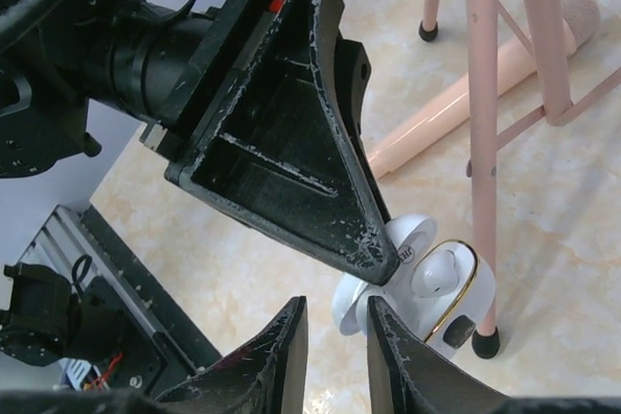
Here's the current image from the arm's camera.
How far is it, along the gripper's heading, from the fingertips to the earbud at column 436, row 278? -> About 1.2 cm.
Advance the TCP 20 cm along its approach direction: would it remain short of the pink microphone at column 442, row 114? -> Yes.
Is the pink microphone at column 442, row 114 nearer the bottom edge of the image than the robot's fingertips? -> No.
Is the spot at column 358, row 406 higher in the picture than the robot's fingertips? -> No.
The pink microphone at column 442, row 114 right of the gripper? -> Yes.
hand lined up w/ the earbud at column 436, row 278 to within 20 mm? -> No.
